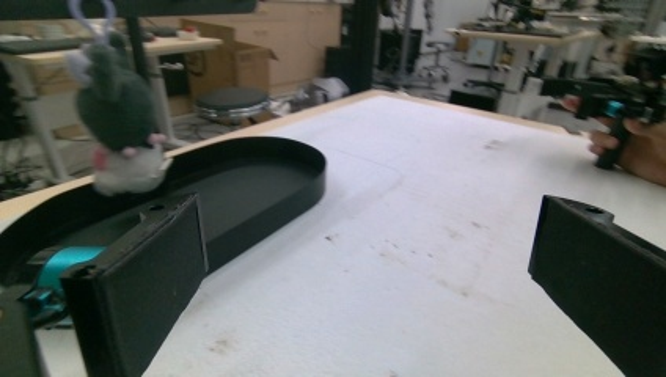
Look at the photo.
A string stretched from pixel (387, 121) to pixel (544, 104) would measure 236 cm.
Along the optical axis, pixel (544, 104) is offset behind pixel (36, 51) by 130 cm.
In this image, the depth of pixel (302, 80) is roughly 346 cm.
